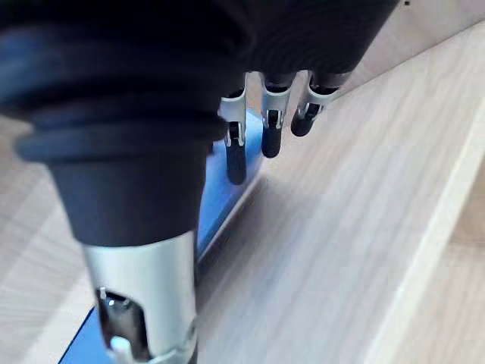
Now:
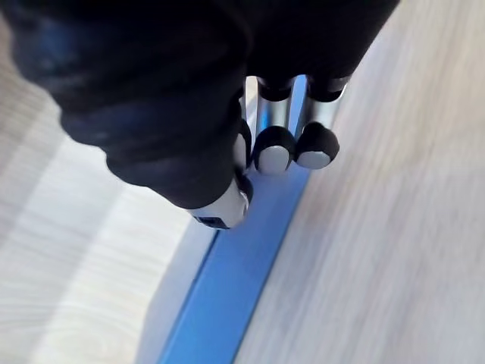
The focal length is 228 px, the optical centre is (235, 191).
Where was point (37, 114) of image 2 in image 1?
hidden
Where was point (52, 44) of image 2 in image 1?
on the gripper
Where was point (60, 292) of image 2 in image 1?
[67, 298]
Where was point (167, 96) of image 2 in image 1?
on the gripper
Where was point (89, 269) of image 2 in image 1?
hidden
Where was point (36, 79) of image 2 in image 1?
on the gripper
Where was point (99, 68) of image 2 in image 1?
on the gripper
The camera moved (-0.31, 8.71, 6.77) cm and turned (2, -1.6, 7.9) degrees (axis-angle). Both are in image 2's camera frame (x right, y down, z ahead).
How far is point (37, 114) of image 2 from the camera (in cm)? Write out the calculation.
Match in image 1: hidden, so can't triangulate
Estimated depth ≈ 25.9 cm
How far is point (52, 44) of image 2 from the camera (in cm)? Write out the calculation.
Match in image 1: it moves with the camera, so can't triangulate
Estimated depth ≈ 4.0 cm
